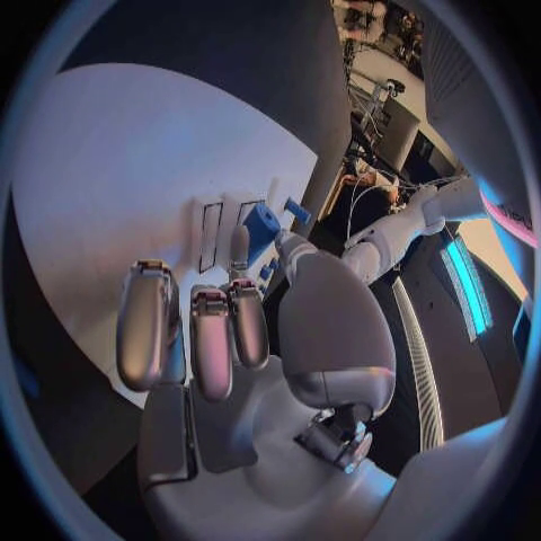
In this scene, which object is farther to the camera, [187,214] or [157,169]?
[187,214]

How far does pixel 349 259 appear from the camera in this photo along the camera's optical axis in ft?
1.077

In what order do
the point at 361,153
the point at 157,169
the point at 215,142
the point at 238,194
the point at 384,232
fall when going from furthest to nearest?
the point at 361,153 > the point at 384,232 > the point at 238,194 > the point at 215,142 > the point at 157,169

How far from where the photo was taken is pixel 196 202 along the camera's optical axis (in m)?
0.107

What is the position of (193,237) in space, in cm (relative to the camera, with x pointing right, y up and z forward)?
(-6.4, 2.2, 12.1)

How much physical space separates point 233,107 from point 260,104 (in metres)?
0.033

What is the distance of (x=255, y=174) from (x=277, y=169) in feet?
0.152

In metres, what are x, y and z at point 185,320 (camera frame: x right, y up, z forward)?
(-0.098, -0.049, 0.161)

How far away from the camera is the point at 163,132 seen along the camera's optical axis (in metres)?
0.060

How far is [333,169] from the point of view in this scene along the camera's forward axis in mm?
475

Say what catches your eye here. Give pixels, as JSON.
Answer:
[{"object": "board", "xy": [112, 169]}]

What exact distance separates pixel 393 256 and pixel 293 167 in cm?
31.9

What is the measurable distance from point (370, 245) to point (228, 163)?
0.355 m

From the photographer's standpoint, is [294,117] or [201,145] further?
[294,117]

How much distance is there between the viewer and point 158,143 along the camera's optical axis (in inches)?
2.40

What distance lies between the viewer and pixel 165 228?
92 millimetres

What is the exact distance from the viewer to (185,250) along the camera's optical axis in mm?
120

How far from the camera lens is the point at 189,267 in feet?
0.439
